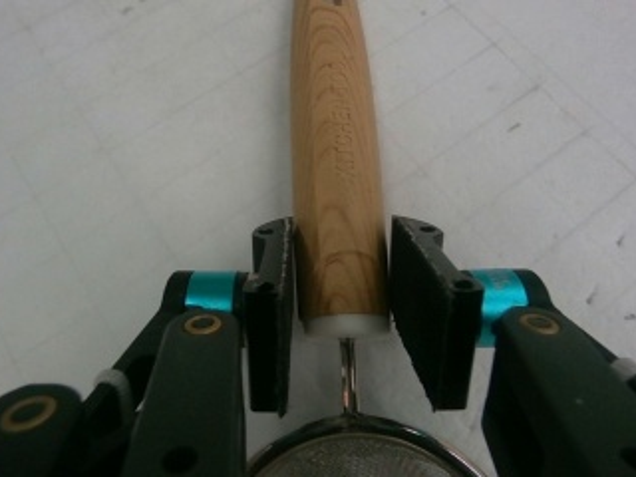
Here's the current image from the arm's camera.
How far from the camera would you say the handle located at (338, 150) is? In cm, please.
The depth is 9.3 centimeters.
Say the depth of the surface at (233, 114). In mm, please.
The camera is 129 millimeters from the surface at (233, 114).
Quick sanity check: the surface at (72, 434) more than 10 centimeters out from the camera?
nope
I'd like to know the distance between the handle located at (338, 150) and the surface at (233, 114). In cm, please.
5.1 centimeters
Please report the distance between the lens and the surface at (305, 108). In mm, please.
That's 99 millimeters.
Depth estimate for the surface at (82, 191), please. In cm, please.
12.0 centimeters or so.
